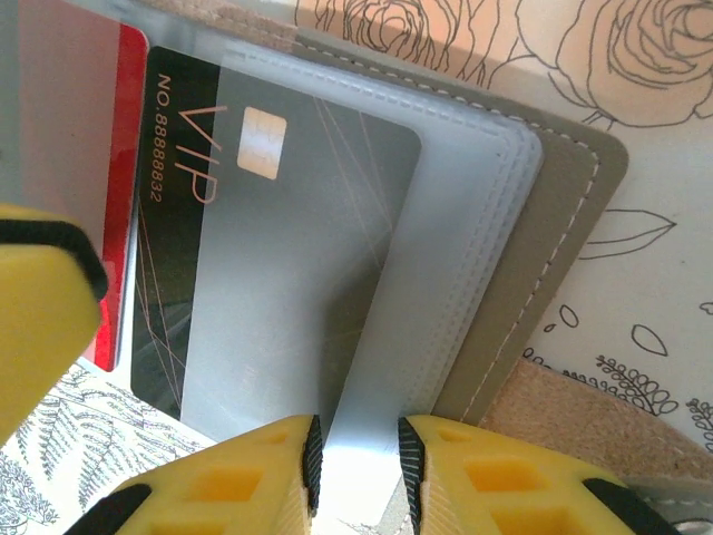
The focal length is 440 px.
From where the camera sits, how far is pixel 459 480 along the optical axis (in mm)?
63

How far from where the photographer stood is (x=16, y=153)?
0.106 m

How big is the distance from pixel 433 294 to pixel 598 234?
2.9cm

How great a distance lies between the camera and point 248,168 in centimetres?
7.9

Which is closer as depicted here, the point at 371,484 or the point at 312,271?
the point at 312,271

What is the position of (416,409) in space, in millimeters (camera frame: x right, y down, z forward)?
(11, 29, 87)

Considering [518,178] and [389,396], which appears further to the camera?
[389,396]

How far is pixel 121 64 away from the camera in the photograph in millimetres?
85

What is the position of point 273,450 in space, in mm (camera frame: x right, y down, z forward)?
(-15, 31, 73)

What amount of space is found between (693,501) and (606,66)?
0.254ft

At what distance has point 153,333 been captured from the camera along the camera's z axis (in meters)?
0.106

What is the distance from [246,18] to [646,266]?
83 millimetres

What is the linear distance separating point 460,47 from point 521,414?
0.226 ft

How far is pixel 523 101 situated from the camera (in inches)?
2.79

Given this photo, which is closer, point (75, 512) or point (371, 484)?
point (371, 484)

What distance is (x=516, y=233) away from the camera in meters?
0.071

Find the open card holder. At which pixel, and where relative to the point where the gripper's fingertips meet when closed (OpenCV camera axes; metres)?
[563, 213], offset (0.032, -0.044, -0.023)

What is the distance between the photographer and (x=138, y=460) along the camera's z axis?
13.9cm
